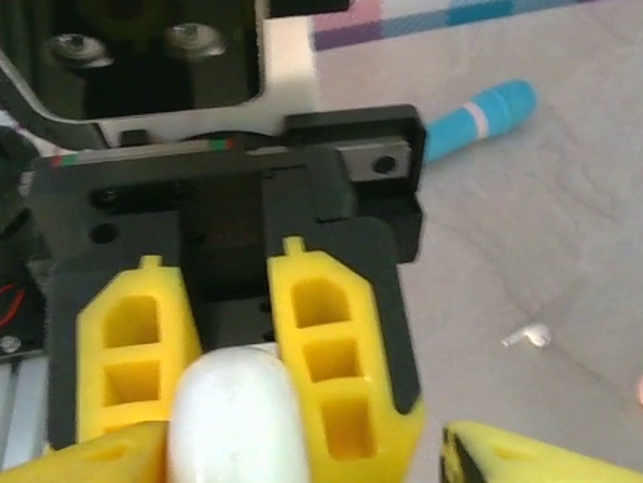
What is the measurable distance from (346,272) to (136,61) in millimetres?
54

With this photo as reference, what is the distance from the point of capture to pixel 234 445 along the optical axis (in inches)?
3.11

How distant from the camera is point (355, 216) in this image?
0.398ft

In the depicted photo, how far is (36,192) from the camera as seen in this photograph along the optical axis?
12.1cm

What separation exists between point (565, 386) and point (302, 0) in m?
0.387

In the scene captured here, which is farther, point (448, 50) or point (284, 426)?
point (448, 50)

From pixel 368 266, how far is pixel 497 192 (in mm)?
442

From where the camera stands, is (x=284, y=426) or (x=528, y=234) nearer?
(x=284, y=426)

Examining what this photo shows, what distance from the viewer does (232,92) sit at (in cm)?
10.2

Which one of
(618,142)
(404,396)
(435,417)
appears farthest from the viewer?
(618,142)

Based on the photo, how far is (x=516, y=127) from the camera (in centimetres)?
57.9

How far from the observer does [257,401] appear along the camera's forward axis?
83mm

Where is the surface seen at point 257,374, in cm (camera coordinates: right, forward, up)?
(-0.9, 8.6, -2.0)

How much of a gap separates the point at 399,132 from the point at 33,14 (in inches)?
3.44

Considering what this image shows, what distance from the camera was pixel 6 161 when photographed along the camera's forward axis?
1.359ft

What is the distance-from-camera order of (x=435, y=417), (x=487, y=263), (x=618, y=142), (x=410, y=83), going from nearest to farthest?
(x=435, y=417)
(x=487, y=263)
(x=618, y=142)
(x=410, y=83)

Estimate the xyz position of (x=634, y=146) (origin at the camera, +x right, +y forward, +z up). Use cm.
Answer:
(29.3, 54.9, 8.9)

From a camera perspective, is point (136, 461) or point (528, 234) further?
point (528, 234)

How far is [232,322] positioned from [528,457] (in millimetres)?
91

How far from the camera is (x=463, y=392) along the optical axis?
0.417 m

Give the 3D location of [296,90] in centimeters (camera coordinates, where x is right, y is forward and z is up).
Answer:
(-0.6, 13.4, 3.5)

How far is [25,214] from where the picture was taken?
44.6 cm
